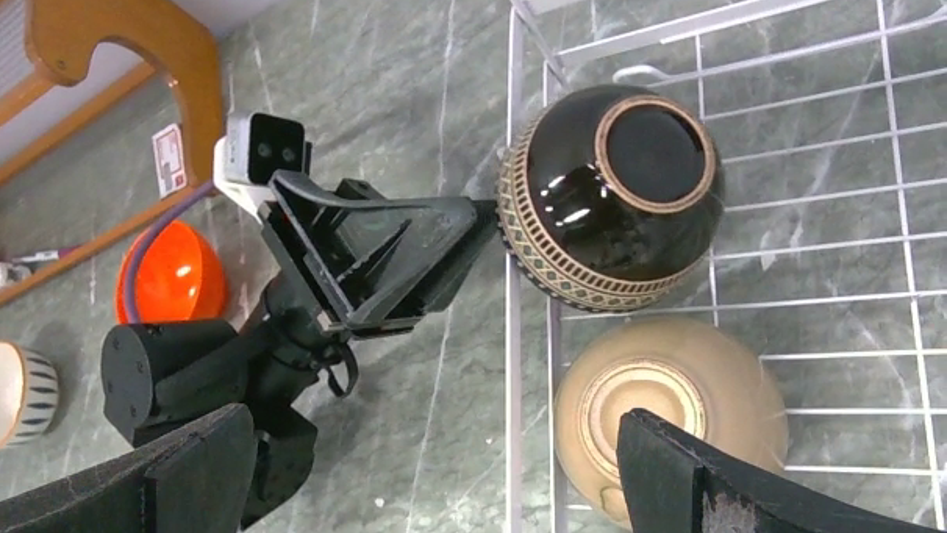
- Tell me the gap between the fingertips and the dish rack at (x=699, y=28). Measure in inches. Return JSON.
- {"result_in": 11.9}
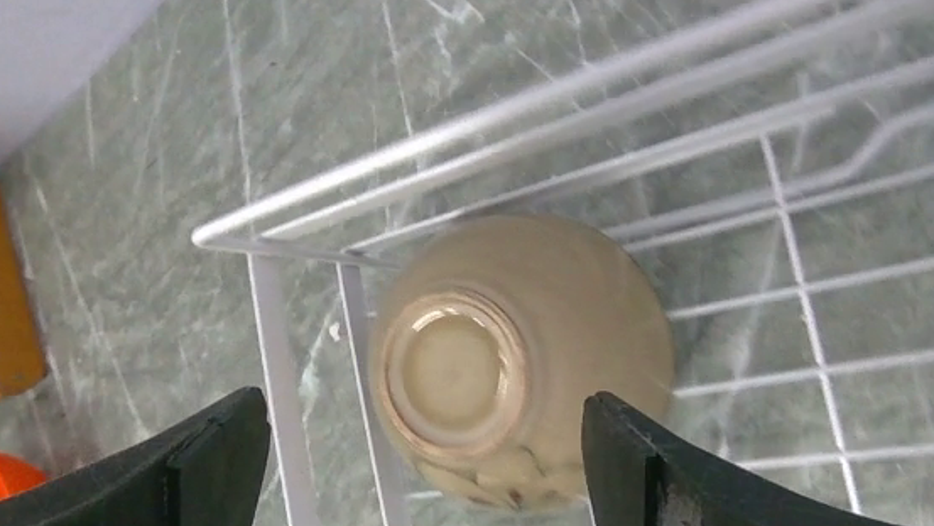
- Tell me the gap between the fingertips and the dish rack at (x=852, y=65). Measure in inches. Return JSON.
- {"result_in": 8.2}
